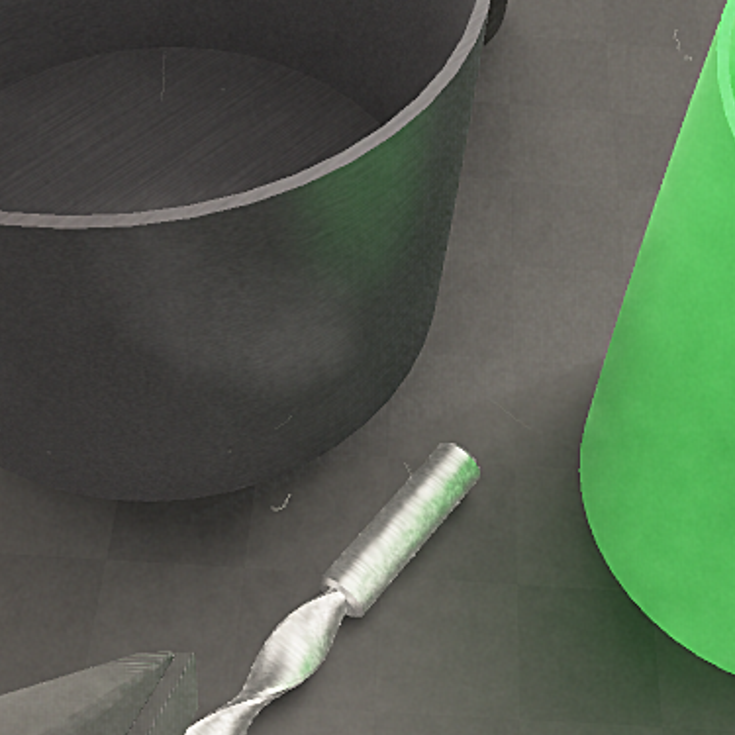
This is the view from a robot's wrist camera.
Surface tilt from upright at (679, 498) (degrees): 2
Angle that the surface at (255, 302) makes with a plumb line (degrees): 1
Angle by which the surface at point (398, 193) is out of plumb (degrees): 1
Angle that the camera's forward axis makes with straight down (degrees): 34
